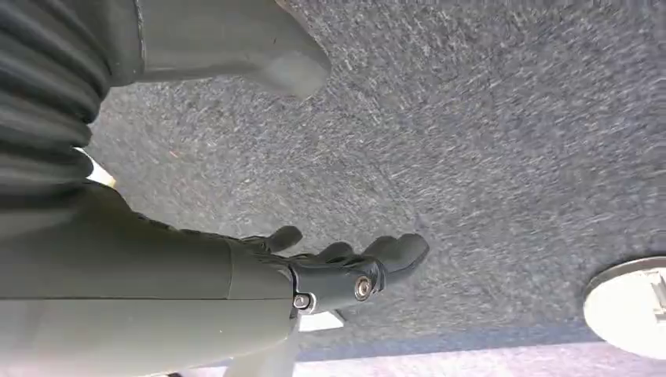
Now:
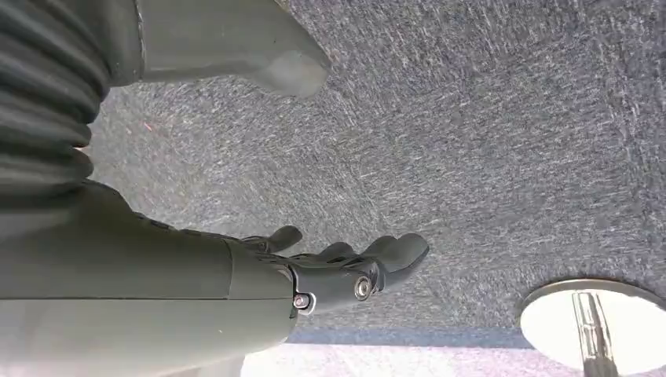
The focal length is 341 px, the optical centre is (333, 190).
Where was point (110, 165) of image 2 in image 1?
[142, 198]
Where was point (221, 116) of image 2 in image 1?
[244, 134]
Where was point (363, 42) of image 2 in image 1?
[380, 37]
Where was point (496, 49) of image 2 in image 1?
[524, 20]
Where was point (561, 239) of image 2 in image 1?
[621, 215]
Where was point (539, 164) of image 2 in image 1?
[585, 137]
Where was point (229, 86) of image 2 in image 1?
[249, 102]
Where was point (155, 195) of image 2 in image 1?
[187, 223]
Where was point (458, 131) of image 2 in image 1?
[491, 114]
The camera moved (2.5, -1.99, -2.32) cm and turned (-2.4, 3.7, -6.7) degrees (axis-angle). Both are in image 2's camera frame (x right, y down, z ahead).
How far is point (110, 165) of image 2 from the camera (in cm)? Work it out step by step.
In image 1: (142, 198)
Lens distortion: small
With the camera's turn undone = (142, 198) rotated by (2.4, -3.7, 6.7) degrees = (113, 159)
Disparity in y = 159 - 165 = -6 px, too small to triangulate
Estimated depth: about 125.2 cm
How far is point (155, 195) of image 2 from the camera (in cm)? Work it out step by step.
In image 1: (187, 223)
Lens distortion: small
With the camera's turn undone = (187, 223) rotated by (2.4, -3.7, 6.7) degrees = (158, 190)
Disparity in y = 190 - 195 = -5 px, too small to triangulate
Estimated depth: about 125.5 cm
